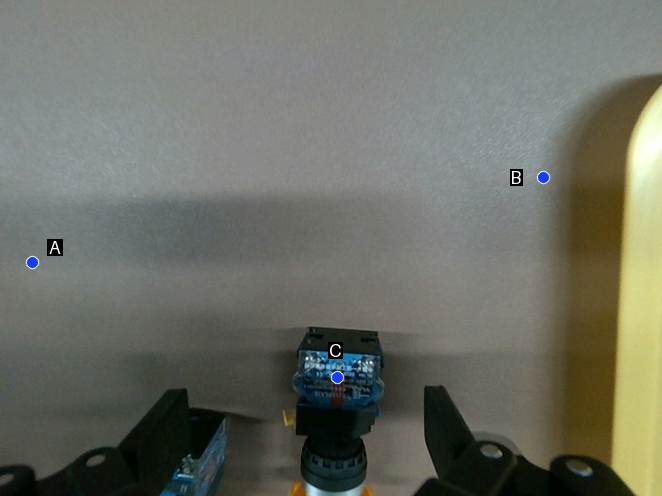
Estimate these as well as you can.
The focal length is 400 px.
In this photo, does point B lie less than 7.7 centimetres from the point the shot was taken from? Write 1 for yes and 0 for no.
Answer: 0
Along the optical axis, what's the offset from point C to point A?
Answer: 3.4 centimetres
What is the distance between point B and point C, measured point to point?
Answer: 11.7 centimetres
